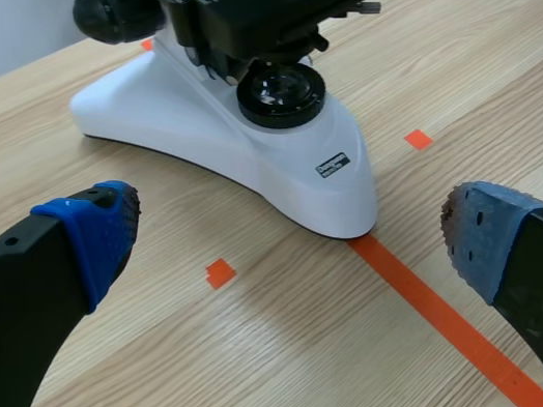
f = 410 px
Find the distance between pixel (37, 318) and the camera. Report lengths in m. around 0.078 m
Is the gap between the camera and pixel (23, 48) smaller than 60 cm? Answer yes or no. no
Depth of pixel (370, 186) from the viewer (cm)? around 29.9 cm
